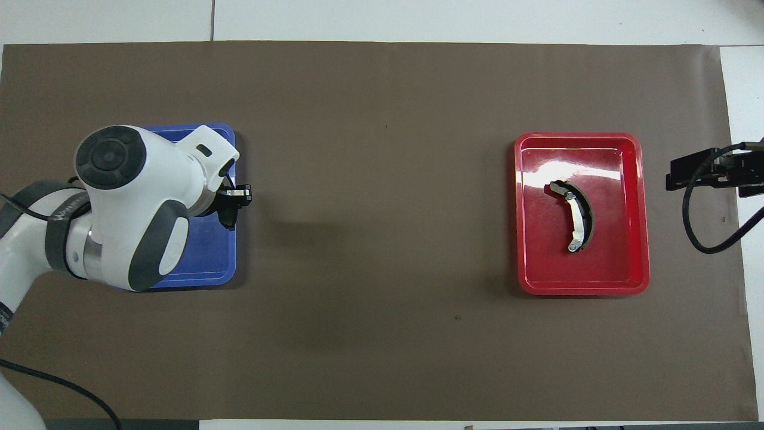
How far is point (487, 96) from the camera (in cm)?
88.7
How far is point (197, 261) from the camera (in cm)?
84.3
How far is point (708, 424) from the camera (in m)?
0.811
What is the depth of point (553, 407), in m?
0.813
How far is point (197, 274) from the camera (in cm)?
83.7
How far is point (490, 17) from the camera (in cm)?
91.1
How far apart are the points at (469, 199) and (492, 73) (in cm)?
28.4
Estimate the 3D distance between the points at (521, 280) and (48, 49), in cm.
114.9
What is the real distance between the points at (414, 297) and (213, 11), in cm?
76.9
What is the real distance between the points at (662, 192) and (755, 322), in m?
0.321
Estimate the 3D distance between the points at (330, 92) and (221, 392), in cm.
65.8
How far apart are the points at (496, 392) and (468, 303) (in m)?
0.183
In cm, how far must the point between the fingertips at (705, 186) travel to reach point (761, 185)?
9.4
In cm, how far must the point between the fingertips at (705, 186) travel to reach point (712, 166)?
11.9
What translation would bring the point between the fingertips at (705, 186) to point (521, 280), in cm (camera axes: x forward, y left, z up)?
30.6, 12.7, -16.9
